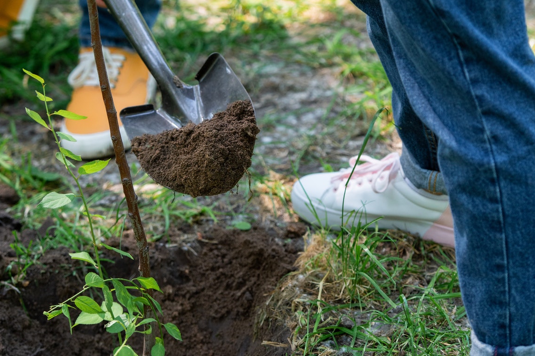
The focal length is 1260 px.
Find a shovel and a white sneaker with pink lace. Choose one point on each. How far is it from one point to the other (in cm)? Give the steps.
Shovel: pixel (129, 15), depth ≈ 172.8 cm
White sneaker with pink lace: pixel (373, 199), depth ≈ 178.8 cm
Gap in the image plane ≈ 42.9 cm
Depth gap = 178.8 − 172.8 = 6.0 cm
Total distance = √(gap in the image plane² + depth gap²) = √(42.9² + 6.0²) = 43.3 cm
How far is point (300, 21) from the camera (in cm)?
249.4
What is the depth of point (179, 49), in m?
2.404
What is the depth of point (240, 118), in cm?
161.3
